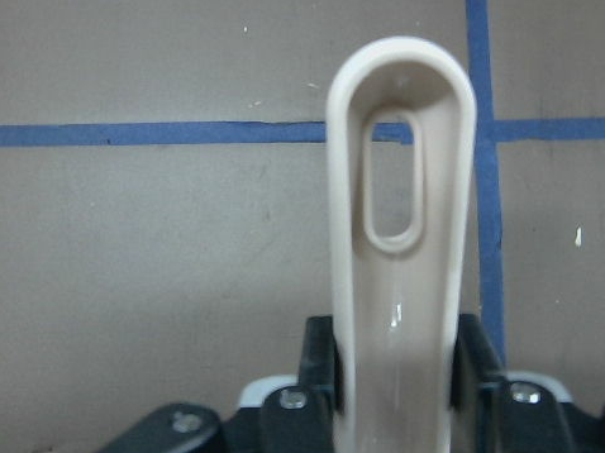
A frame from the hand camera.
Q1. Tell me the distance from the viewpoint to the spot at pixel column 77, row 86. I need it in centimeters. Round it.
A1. 28 cm

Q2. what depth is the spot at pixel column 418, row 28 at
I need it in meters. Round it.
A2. 0.26 m

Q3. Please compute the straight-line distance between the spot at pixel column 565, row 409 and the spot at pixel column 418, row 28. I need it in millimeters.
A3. 200 mm

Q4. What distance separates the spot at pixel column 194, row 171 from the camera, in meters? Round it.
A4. 0.27 m

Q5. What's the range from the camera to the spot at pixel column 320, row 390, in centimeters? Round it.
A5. 12 cm

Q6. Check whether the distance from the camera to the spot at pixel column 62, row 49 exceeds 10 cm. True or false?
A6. True

